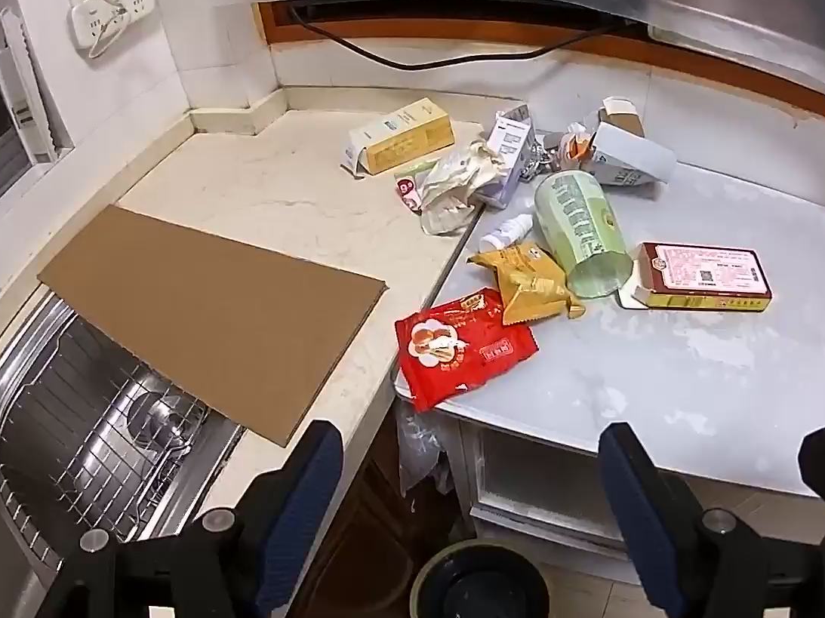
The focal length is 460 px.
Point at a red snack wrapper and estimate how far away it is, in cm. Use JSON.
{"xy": [463, 348], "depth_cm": 34.8}
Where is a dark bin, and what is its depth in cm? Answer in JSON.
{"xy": [481, 605], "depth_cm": 78.0}
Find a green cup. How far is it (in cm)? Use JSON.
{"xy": [580, 228], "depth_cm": 37.6}
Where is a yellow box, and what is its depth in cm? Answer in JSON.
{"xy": [402, 137], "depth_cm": 51.3}
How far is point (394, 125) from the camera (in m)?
0.518
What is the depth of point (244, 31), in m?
0.543
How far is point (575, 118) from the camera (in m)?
0.534
